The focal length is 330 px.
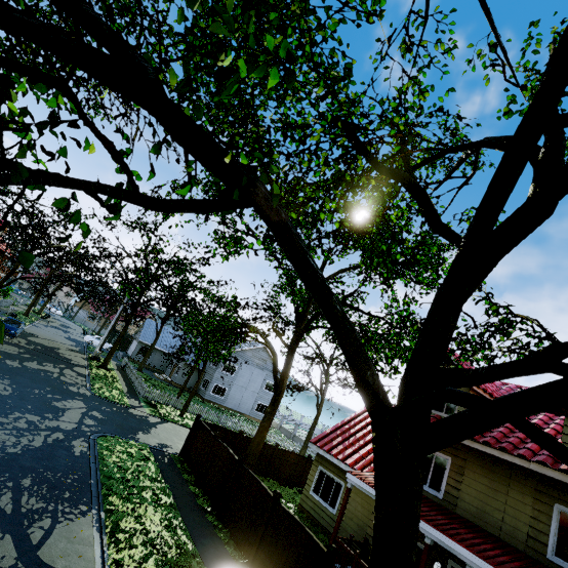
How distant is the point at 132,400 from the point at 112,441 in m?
10.8

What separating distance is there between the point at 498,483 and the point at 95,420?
18160 mm

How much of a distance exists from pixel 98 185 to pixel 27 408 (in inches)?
687

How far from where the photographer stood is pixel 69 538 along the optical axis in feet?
26.9

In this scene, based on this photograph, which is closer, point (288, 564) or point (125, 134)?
point (125, 134)

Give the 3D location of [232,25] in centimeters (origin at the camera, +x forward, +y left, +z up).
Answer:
(229, 37, 184)

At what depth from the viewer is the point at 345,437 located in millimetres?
17825

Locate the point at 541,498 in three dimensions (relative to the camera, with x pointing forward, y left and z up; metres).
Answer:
(9.90, -7.45, -6.23)

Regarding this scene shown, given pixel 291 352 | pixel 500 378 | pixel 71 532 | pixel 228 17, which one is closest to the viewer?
pixel 228 17

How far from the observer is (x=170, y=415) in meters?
25.7

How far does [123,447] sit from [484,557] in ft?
47.6

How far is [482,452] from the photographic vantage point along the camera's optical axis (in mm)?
11584

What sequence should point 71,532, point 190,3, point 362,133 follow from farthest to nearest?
point 71,532, point 362,133, point 190,3

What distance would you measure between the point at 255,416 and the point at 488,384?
35653mm

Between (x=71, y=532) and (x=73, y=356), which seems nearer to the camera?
(x=71, y=532)

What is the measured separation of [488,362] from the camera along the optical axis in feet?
26.8

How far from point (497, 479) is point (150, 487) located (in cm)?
1223

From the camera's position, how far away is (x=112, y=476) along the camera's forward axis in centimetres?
1218

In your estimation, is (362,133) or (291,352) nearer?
(362,133)

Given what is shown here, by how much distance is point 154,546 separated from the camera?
9349 mm

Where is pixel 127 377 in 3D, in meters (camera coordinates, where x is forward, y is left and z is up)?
(33.71, 16.34, -9.75)

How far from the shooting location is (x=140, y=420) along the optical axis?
21.2 meters

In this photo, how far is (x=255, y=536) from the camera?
35.6 ft
